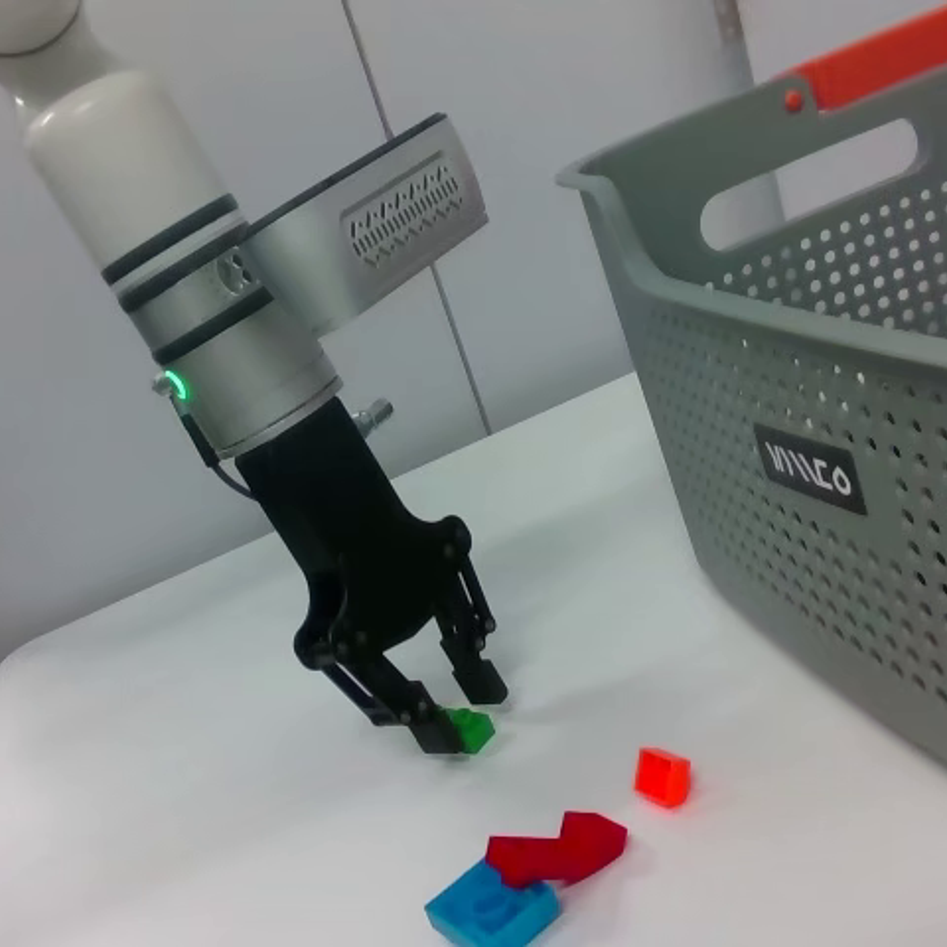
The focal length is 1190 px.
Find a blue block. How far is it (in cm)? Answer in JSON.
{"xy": [480, 912], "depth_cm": 39.5}
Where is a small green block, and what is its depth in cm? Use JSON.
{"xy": [474, 728], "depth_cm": 49.9}
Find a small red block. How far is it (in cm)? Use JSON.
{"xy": [663, 774], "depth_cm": 42.6}
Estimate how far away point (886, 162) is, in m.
0.77
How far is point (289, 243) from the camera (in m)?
0.41
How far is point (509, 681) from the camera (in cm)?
53.7
